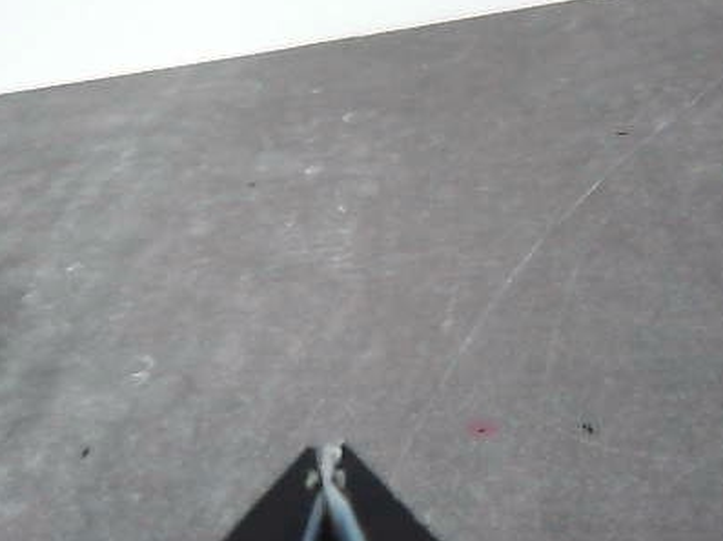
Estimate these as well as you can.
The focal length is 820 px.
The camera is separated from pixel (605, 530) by 252mm.
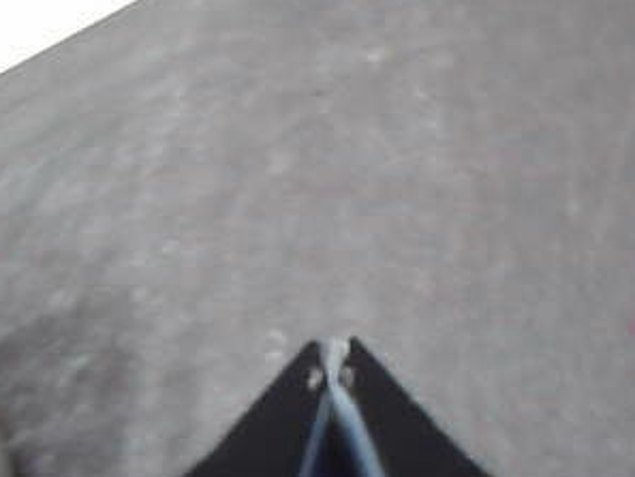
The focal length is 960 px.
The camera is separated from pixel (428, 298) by 384mm.
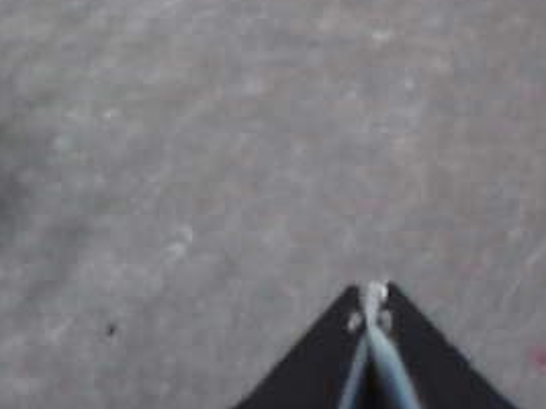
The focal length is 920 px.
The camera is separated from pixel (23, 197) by 438mm.
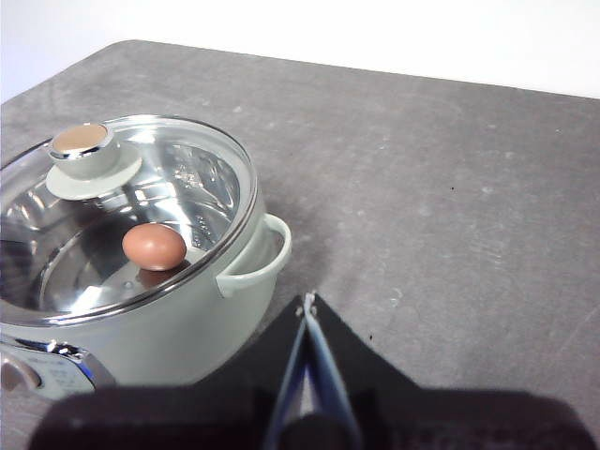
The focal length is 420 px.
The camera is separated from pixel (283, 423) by 88mm.
